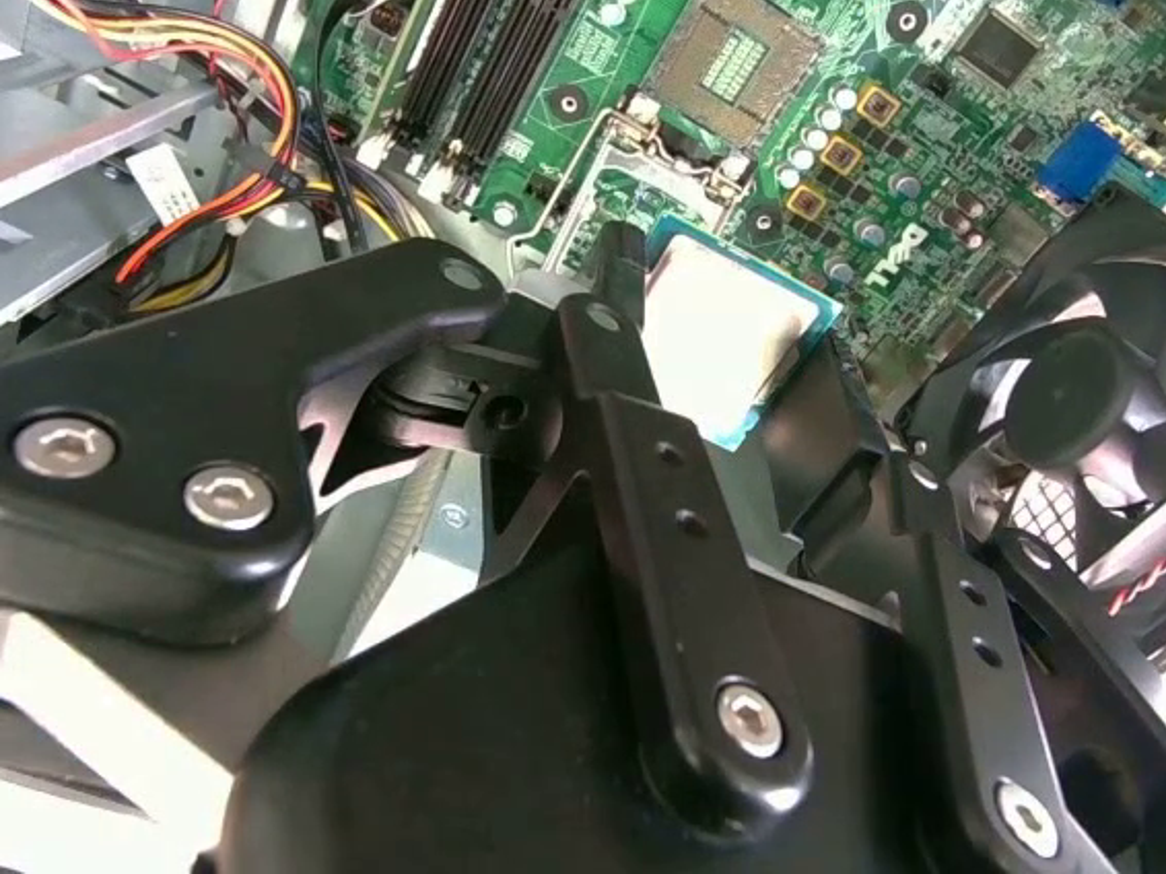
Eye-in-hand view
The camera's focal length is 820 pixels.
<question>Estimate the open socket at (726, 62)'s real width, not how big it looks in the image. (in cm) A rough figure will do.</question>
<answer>The open socket at (726, 62) is approximately 4cm in width.</answer>
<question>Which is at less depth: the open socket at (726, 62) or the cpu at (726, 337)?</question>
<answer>Weighing the open socket at (726, 62) against the cpu at (726, 337) for camera distance, the nearer is the cpu.</answer>
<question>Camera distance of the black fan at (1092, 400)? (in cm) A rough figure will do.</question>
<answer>The estimated depth of the black fan at (1092, 400) from the camera is 19cm.</answer>
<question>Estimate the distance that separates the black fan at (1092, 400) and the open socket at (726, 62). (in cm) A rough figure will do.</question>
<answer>The actual distance between the black fan at (1092, 400) and the open socket at (726, 62) is close to 14cm.</answer>
